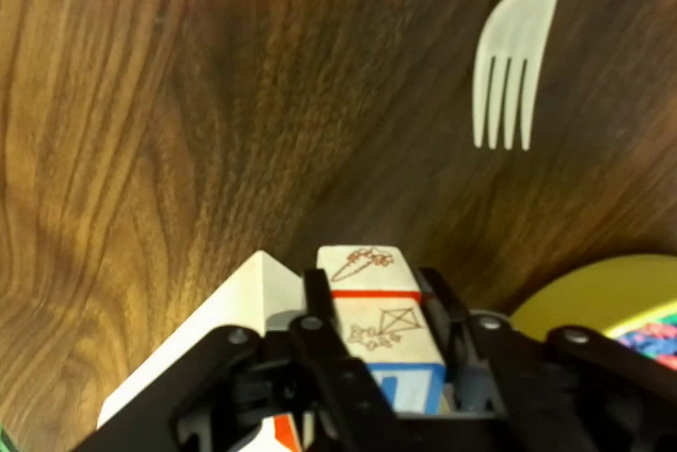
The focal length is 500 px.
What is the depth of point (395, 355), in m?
0.137
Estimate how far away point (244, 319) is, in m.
0.199
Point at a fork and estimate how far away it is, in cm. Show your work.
Location: (509, 55)
Endpoints: (474, 65), (538, 77)
Apparent size = √((538 - 474)² + (77 - 65)²) = 65 px
Physical size ≈ 2.5 cm
Depth = focal length × physical size / apparent size = 500 × 2.5 / 65 = 19.2 cm
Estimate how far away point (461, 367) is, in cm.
12.7
